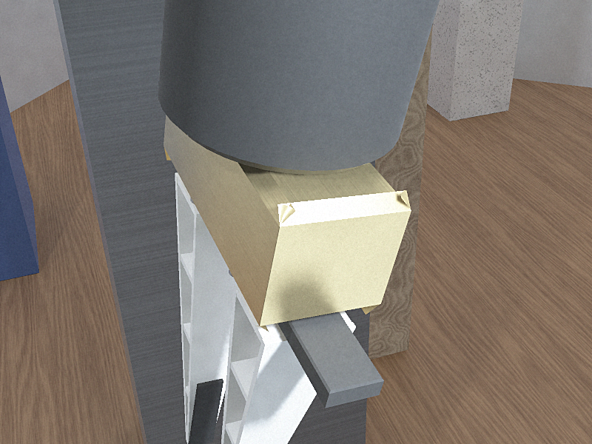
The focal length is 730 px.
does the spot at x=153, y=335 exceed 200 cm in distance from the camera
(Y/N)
N
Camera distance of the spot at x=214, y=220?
19.7 cm
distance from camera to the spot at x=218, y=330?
26.0 cm
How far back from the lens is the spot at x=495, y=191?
203.2 cm
